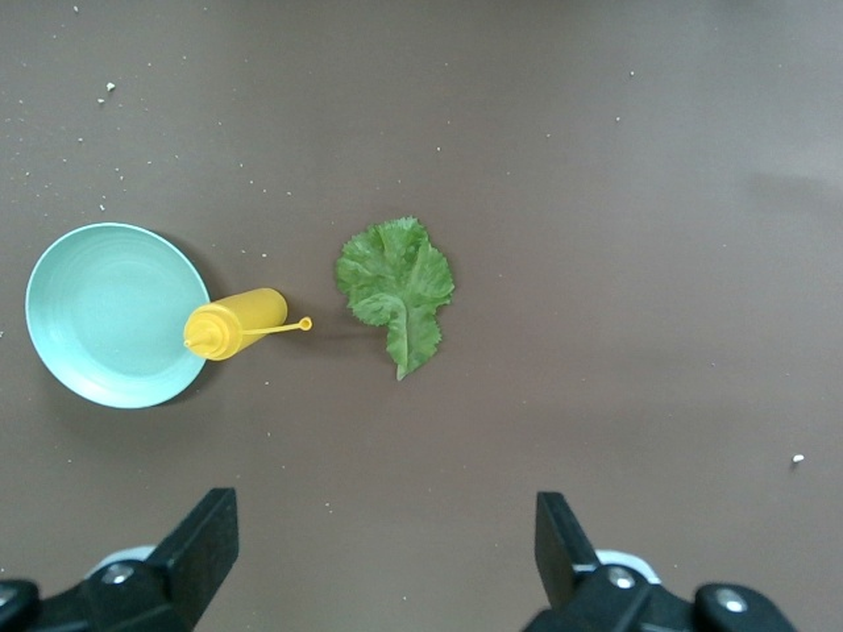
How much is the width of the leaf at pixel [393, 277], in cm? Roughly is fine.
roughly 11 cm

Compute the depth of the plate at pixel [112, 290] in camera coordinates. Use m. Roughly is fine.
The camera is 0.55 m from the plate at pixel [112, 290].

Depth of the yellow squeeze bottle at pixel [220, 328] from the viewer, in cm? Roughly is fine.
The depth is 41 cm.

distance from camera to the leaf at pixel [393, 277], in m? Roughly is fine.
It's roughly 0.54 m from the lens.

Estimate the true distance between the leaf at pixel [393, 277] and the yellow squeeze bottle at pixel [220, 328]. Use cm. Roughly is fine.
Around 19 cm.

